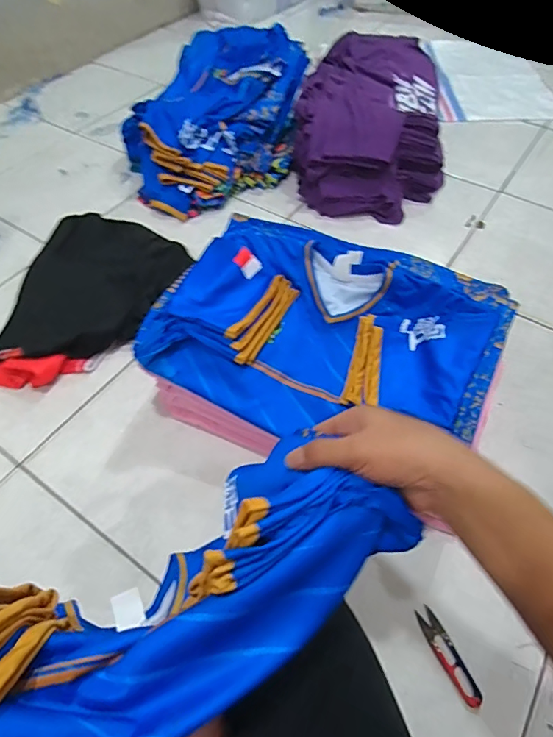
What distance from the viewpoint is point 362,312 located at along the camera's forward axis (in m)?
0.740

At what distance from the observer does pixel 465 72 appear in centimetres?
177.9

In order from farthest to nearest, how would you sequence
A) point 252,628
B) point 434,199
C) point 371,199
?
point 434,199 → point 371,199 → point 252,628

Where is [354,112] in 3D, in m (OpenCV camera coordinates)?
(0.193, -0.630, 1.130)

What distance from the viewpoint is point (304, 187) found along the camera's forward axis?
117.8 cm

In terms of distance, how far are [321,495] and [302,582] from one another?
0.066 metres

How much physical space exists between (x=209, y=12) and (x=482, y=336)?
7.327ft

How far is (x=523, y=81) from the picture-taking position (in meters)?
1.704

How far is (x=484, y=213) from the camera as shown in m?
1.181

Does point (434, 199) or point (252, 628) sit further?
point (434, 199)

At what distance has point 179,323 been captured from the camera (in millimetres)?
684

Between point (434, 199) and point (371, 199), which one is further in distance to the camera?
point (434, 199)

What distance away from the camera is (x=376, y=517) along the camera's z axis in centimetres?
35.6

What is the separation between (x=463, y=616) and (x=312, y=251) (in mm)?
590

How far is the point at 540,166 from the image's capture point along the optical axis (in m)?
1.312

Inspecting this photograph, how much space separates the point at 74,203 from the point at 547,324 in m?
1.231

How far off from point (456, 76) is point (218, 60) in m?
0.938

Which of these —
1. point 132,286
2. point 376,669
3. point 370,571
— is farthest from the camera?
point 132,286

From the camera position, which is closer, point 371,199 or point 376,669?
point 376,669

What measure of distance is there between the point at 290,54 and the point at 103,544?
1.473 meters

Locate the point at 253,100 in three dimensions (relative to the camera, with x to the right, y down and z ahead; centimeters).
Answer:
(-6.1, -70.4, 120.4)

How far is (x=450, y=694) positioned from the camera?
0.575 metres

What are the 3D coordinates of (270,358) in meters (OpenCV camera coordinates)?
(-0.009, -0.016, 0.716)
